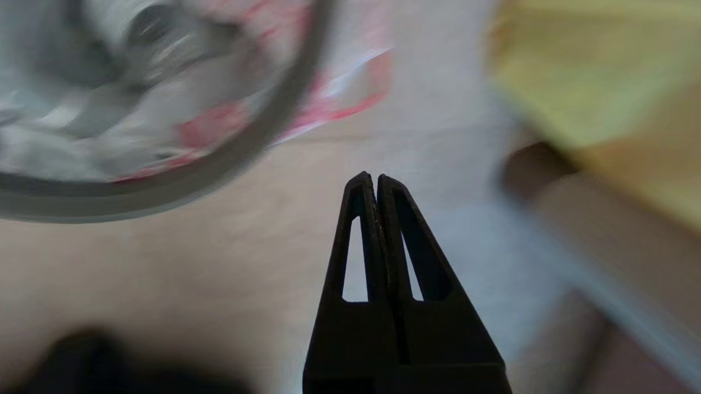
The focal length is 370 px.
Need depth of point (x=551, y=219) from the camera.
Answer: About 0.461m
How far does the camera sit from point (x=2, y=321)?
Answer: About 0.493m
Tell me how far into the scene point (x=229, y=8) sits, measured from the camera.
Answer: About 0.207m
